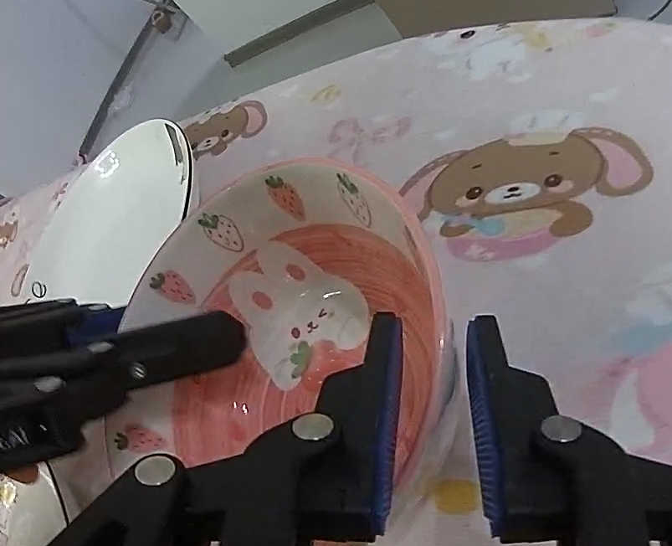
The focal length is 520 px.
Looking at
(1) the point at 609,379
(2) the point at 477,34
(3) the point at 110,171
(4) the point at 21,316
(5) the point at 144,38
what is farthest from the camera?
(5) the point at 144,38

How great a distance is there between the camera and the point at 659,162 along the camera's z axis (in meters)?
0.143

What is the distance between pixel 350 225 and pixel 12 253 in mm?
505

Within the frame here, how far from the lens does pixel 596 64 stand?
0.566ft

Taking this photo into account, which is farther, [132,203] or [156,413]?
[132,203]

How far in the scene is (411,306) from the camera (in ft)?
0.503

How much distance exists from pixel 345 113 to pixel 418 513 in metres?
0.186

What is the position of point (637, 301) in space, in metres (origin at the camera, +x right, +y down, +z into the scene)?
(0.088, 0.011, 0.133)

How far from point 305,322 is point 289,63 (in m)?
1.752

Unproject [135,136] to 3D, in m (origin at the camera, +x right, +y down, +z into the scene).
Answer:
(-0.138, -0.086, 0.319)

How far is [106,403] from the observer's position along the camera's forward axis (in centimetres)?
13.8

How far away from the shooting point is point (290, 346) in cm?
19.1

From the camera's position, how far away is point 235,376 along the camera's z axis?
18.8cm

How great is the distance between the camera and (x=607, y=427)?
0.409ft

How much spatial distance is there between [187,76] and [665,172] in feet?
8.069

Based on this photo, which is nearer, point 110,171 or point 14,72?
point 110,171

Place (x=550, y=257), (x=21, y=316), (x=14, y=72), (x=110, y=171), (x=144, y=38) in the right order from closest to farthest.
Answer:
(x=550, y=257)
(x=21, y=316)
(x=110, y=171)
(x=14, y=72)
(x=144, y=38)

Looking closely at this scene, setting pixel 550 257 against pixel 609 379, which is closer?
pixel 609 379

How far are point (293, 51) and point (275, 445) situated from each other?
1.901 metres

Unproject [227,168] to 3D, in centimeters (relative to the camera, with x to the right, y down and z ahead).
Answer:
(-6.4, -5.8, 28.9)

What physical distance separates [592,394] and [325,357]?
9.0 centimetres

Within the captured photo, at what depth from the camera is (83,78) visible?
8.826ft

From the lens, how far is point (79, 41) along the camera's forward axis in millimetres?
2639
